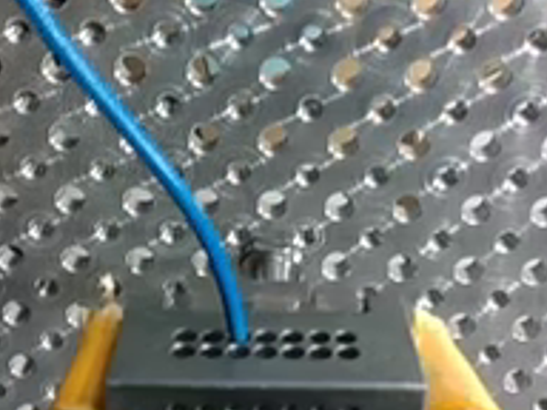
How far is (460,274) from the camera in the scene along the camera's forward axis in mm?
268

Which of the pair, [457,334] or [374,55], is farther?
[457,334]

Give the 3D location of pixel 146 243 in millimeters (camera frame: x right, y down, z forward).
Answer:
(-39, 12, 262)

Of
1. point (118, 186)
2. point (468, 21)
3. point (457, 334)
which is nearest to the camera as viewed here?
point (468, 21)

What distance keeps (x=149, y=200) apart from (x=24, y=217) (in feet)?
0.126

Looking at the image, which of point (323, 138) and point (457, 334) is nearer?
point (323, 138)

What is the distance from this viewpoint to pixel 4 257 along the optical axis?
266 millimetres

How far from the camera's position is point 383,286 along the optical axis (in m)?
0.268

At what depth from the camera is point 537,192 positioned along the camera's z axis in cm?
25.4

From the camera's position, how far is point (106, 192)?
254mm

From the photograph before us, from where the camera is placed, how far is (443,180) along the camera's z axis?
25.4cm

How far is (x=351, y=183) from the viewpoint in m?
0.253

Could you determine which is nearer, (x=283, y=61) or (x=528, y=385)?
(x=283, y=61)

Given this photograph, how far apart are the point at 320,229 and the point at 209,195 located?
0.035 meters

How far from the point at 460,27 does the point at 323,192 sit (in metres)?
0.060

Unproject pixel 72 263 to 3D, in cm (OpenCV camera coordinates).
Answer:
(-6.3, 1.8, 26.8)

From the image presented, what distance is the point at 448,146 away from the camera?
9.78 inches

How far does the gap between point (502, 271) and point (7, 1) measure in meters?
0.165

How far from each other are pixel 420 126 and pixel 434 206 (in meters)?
0.026

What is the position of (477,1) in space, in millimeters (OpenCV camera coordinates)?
(54, -54, 231)

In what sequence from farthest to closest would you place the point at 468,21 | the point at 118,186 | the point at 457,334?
the point at 457,334 → the point at 118,186 → the point at 468,21

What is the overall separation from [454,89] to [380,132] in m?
0.023

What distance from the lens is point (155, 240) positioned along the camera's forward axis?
0.262 m
